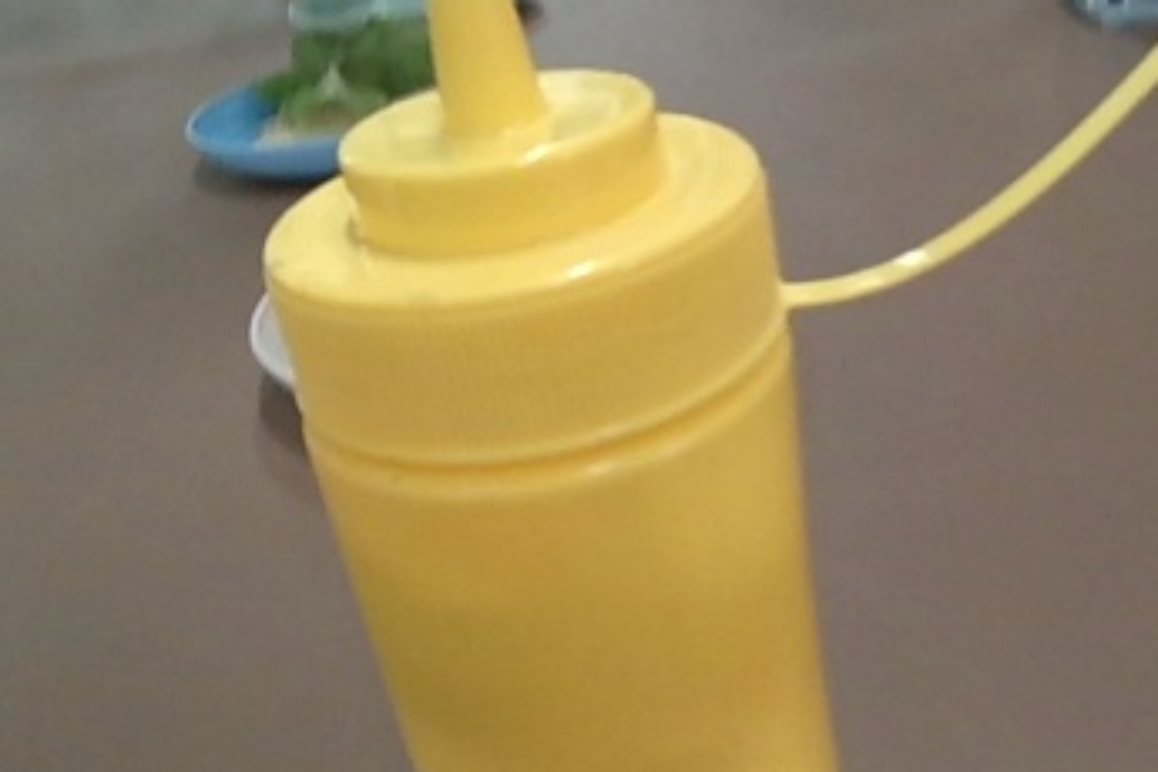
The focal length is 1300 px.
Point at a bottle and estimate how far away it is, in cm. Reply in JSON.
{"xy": [532, 310], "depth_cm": 13.1}
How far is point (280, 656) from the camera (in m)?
0.35
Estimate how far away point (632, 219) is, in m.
0.14
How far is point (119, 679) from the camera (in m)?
0.35
